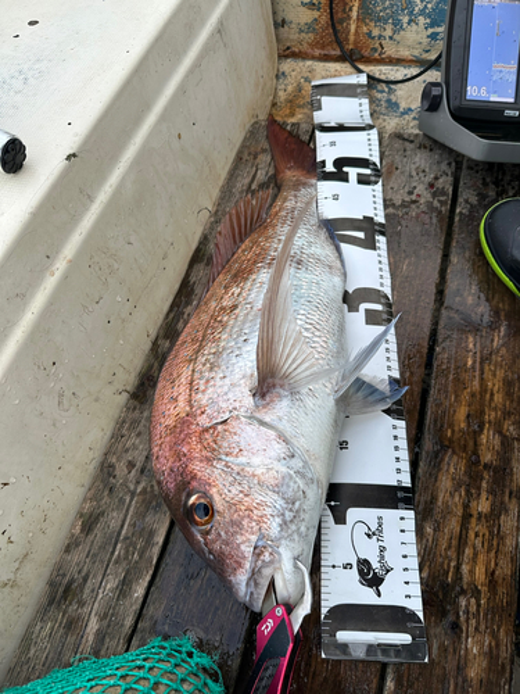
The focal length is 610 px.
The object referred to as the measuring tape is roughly 70.0 cm long.
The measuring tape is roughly 7.2 cm across.
